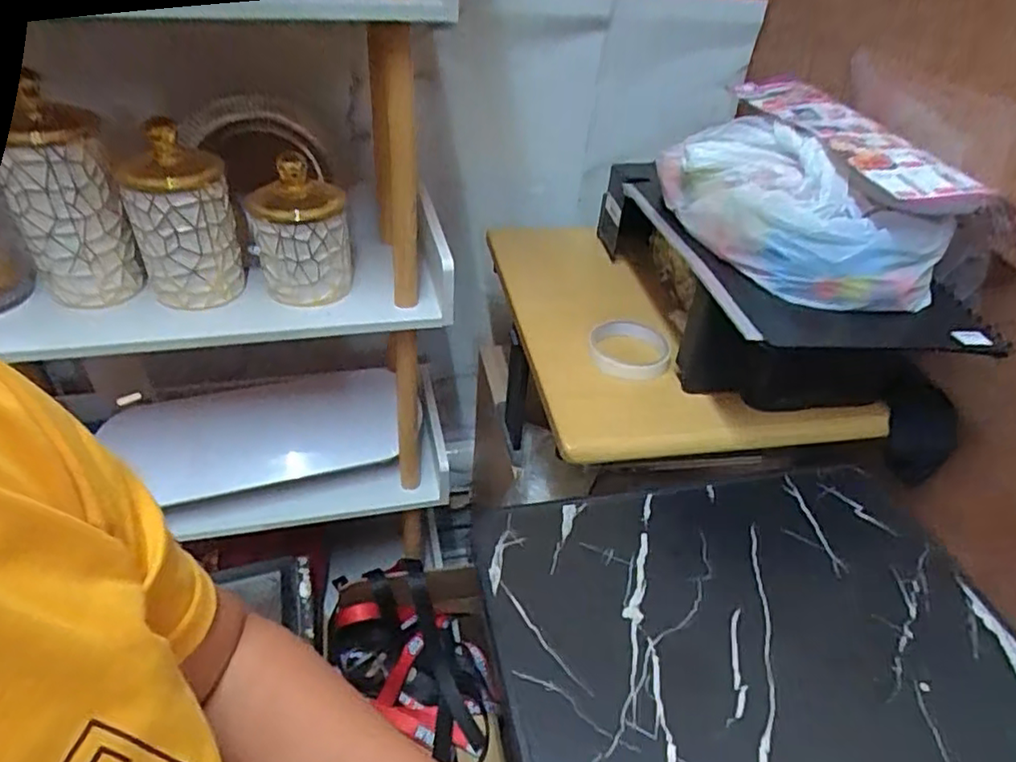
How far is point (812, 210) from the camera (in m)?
0.588
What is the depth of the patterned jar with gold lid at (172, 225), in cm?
72.9
